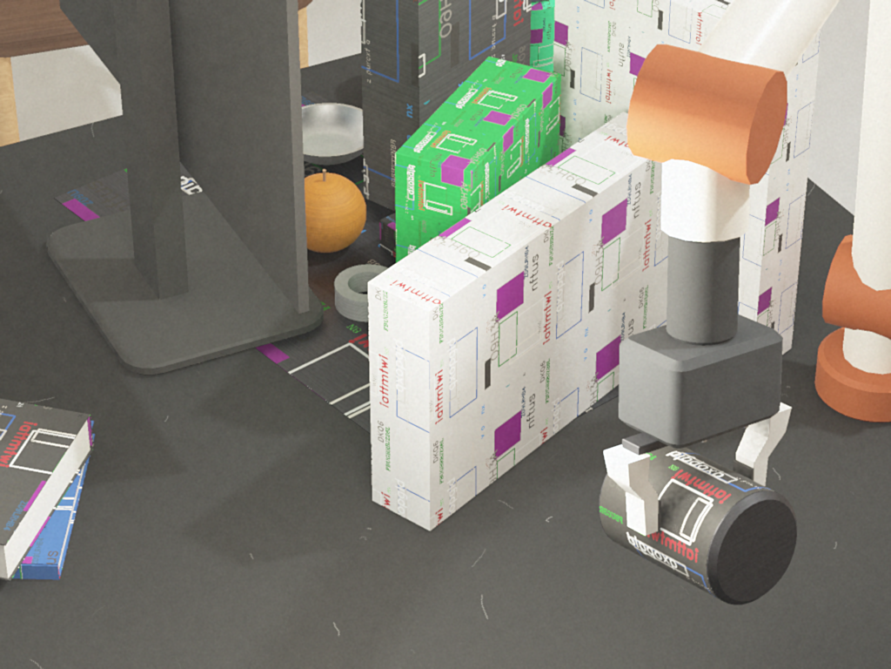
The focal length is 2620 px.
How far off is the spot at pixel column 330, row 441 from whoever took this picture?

roughly 196 cm

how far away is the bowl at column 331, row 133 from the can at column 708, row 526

roughly 83 cm

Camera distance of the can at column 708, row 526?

roughly 157 cm

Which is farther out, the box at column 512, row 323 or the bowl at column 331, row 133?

the bowl

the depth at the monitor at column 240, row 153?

roughly 189 cm

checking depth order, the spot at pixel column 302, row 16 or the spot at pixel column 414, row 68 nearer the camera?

the spot at pixel column 414, row 68

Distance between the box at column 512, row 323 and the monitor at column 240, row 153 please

roughly 23 cm

